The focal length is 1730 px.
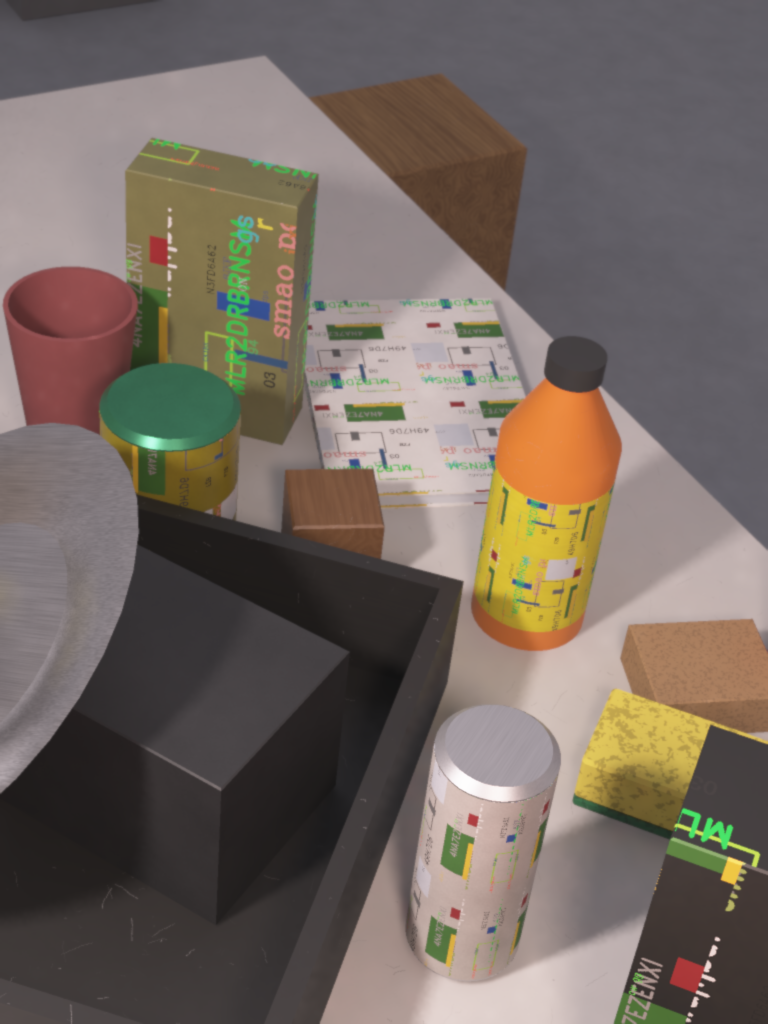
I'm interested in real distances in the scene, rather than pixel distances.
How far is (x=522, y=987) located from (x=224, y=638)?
20.9 centimetres

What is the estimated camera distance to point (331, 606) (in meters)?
0.901

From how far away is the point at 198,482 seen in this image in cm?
90.6

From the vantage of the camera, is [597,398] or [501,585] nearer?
[597,398]

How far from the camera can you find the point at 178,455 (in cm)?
88.9

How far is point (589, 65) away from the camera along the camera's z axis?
3.054m

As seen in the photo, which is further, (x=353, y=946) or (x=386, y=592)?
(x=386, y=592)

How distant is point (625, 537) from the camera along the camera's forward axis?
102.8 centimetres

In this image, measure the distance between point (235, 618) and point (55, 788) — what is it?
0.375 feet

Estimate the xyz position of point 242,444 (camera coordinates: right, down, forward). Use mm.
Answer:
(-87, -41, 1063)

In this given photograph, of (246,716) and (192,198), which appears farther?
(192,198)

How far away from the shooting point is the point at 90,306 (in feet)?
3.328

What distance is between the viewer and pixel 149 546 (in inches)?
35.91

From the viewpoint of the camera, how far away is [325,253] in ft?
4.049

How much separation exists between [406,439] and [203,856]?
369 millimetres

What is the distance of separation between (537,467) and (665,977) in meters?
0.306

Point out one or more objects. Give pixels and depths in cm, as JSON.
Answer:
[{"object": "cup", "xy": [69, 365], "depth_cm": 96.0}, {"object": "box", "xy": [223, 273], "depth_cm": 99.6}]

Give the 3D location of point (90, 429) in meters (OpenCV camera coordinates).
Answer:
(-0.169, -0.048, 1.000)
